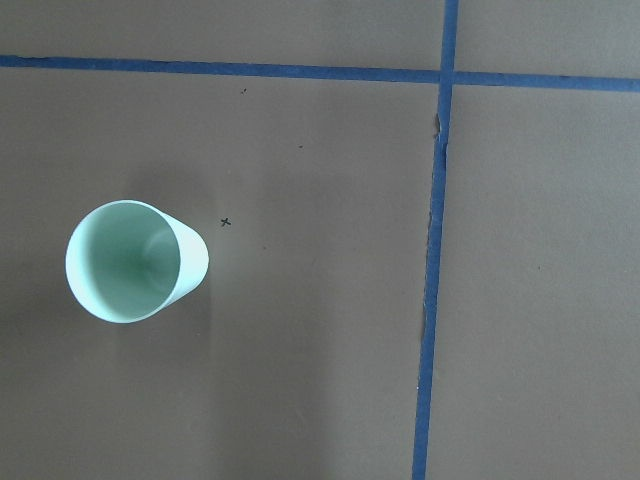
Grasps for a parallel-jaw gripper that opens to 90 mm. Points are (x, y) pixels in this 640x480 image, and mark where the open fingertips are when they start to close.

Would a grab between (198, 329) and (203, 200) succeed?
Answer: No

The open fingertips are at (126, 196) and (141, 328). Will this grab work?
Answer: Yes

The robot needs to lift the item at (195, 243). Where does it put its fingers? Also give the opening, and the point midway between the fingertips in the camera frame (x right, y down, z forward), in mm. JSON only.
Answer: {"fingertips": [[138, 194], [144, 327]], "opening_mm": 90, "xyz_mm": [-121, 15, 313]}

